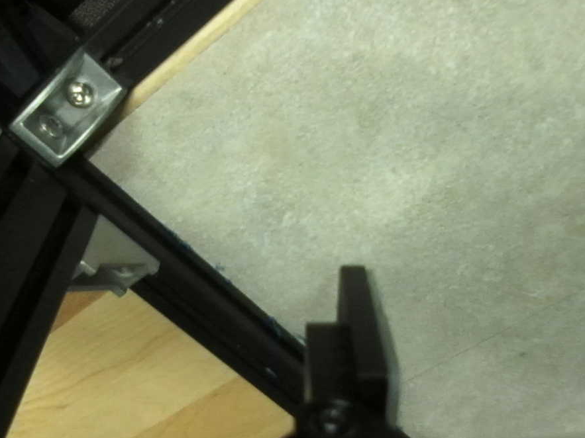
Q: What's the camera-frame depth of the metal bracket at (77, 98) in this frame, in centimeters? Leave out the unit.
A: 23.0
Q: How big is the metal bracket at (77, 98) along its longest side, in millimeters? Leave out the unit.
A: 34
